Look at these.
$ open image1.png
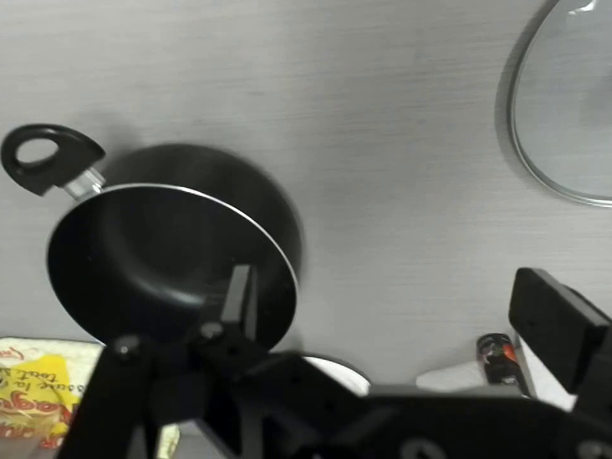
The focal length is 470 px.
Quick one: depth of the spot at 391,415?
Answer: 3.2 in.
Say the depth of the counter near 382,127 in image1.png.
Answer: 17.5 in.
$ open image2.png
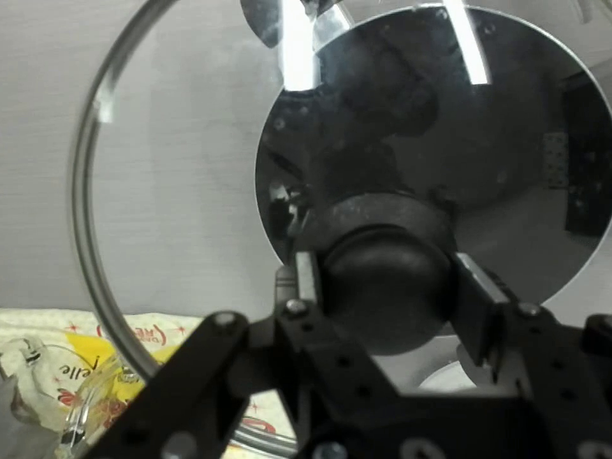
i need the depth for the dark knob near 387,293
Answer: 5.9 in.
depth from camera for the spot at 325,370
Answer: 3.7 in.
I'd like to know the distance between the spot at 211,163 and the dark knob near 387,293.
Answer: 14.4 in.
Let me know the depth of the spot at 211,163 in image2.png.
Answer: 18.9 in.
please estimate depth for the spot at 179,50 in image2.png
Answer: 17.2 in.
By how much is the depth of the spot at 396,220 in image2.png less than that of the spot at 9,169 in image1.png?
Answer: 8.8 in.
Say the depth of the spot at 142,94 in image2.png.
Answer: 18.4 in.
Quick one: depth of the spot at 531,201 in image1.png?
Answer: 18.9 in.
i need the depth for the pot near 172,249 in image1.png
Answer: 21.5 in.
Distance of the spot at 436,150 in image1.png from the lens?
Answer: 17.9 in.
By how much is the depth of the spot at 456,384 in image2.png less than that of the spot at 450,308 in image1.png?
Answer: 3.5 in.
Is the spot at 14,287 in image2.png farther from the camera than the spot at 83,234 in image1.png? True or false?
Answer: True.
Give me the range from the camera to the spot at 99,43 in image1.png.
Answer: 16.3 in.
